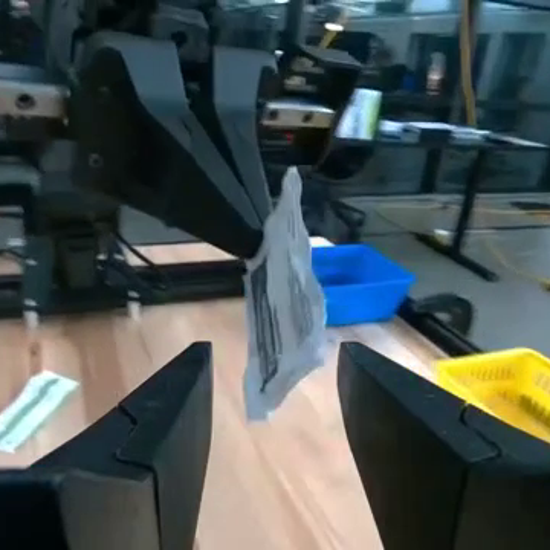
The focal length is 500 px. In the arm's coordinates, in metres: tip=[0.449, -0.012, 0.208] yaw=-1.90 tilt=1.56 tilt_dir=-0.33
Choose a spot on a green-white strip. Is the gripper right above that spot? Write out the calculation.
Green-white strip: at (17, 422)
Spot straight below the gripper: (283, 357)
Gap right in the image ≈ -0.173 m
Gap up in the image ≈ 0.219 m (as if seen from straight overhead; perspective puts the point's pixel below the landing spot)
Image right, in the arm's axes = (cos(yaw), sin(yaw)) = (cos(-1.90), sin(-1.90)) = (-0.323, -0.946)
Image up, in the arm's axes = (-sin(yaw), cos(yaw)) = (0.946, -0.323)
Move = gap right * image right + gap up * image up = -0.173 * (-0.323, -0.946) + 0.219 * (0.946, -0.323) = (0.263, 0.093) m
Target = tip + move = (0.449, -0.012) + (0.263, 0.093) = (0.712, 0.081) m
Length of the move = sqrt(0.263^2 + 0.093^2) = 0.279 m
Lined up (within 0.02 m)? 0.279 >= 0.02, so no
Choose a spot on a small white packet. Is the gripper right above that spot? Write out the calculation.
Small white packet: at (284, 298)
Spot straight below the gripper: (283, 357)
Gap right in the image ≈ 0.001 m
Gap up in the image ≈ 0.016 m
Image right, in the arm's axes = (cos(yaw), sin(yaw)) = (cos(-1.90), sin(-1.90)) = (-0.323, -0.946)
Image up, in the arm's axes = (-sin(yaw), cos(yaw)) = (0.946, -0.323)
Move = gap right * image right + gap up * image up = 0.001 * (-0.323, -0.946) + 0.016 * (0.946, -0.323) = (0.015, -0.006) m
Target = tip + move = (0.449, -0.012) + (0.015, -0.006) = (0.464, -0.018) m
Length of the move = sqrt(0.015^2 + (-0.006)^2) = 0.016 m
Lined up (within 0.02 m)? 0.016 < 0.02, so yes
